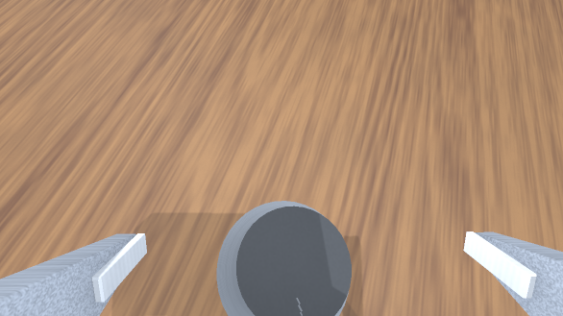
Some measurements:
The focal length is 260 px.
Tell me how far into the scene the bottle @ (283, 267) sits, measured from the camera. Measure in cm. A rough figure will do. 7 centimeters
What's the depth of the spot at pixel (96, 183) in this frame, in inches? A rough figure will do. 7 inches
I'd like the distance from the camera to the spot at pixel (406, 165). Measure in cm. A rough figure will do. 19 centimeters
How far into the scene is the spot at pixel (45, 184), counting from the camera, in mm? 167 millimeters
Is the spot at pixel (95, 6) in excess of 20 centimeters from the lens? yes
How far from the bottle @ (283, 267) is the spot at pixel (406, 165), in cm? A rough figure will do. 16 centimeters
